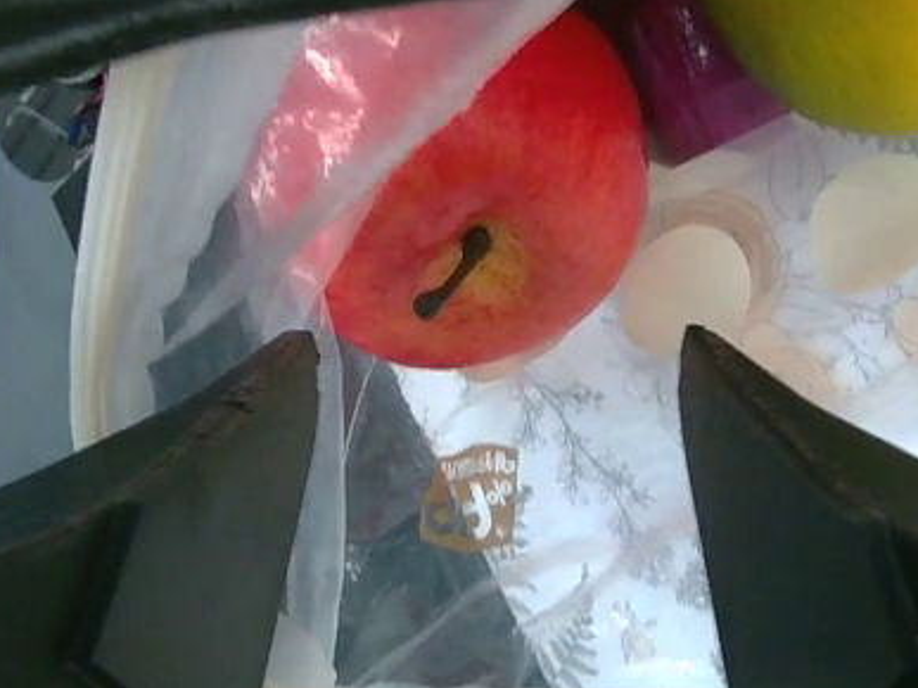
Prompt: If the arm must approach the red apple seen at [492, 243] from the side without crossing over the yellow fruit seen at [867, 53] in the image, should it come from the left or right?
Response: left

Prompt: If this photo were rotated 90 degrees counterclockwise, would the red apple seen at [492, 243] be below or above the yellow fruit seen at [867, 53]?
Response: below

